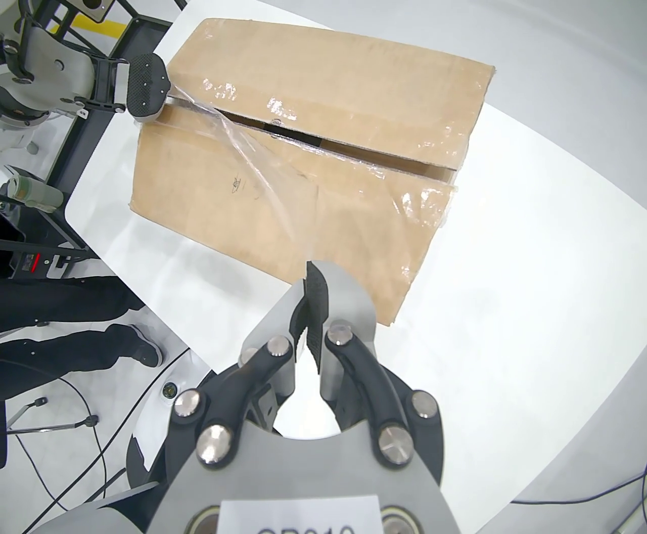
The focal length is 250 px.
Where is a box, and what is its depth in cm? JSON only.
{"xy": [324, 92], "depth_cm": 21.5}
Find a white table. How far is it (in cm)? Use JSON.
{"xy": [530, 263], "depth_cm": 32.4}
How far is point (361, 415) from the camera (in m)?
0.070
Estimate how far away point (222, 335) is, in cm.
41.2
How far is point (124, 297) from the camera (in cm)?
92.4
